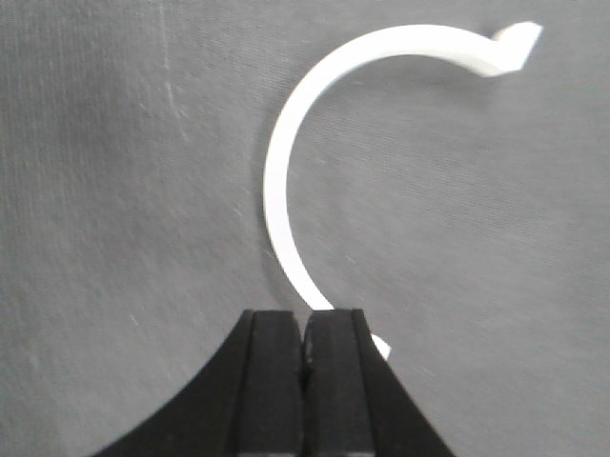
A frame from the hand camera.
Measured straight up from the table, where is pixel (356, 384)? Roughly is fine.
16 cm.

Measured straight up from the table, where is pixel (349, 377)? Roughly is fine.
15 cm.

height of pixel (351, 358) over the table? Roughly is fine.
15 cm.

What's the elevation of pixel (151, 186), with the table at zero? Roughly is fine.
0 cm.

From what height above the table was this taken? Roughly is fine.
24 cm.

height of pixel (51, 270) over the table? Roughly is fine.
0 cm.

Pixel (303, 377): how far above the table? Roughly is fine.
15 cm.

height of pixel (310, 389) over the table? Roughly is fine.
16 cm.

